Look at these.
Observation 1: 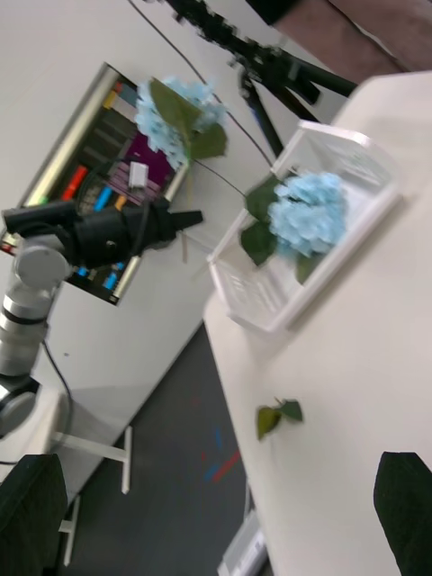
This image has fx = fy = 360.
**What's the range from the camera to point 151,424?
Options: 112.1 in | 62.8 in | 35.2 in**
112.1 in

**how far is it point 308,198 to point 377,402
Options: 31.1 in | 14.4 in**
14.4 in

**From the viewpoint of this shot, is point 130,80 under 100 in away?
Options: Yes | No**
Yes

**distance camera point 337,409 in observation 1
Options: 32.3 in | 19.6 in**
19.6 in

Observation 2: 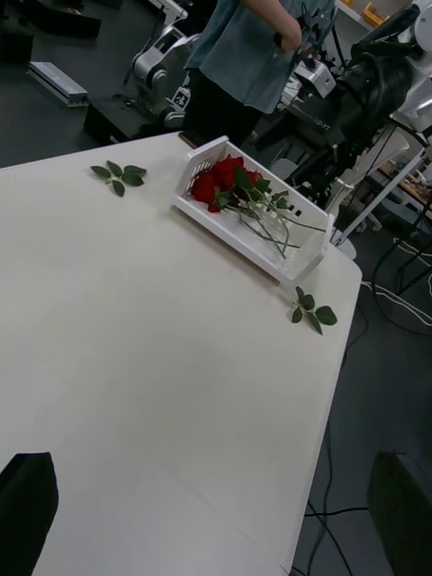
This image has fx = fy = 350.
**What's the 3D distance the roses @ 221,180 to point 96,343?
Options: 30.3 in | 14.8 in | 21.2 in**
21.2 in

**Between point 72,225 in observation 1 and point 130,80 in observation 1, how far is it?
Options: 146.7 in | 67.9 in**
67.9 in

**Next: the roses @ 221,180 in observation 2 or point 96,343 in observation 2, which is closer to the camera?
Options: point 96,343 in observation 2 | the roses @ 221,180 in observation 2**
point 96,343 in observation 2

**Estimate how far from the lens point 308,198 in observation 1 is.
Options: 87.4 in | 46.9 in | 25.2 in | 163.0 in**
25.2 in

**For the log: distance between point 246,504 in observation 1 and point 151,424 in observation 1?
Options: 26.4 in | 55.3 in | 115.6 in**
55.3 in

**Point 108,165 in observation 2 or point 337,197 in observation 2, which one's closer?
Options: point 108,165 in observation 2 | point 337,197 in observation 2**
point 108,165 in observation 2

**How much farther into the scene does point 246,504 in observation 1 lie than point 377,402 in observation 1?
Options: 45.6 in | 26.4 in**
45.6 in

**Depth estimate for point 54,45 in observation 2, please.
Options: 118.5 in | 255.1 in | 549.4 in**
118.5 in

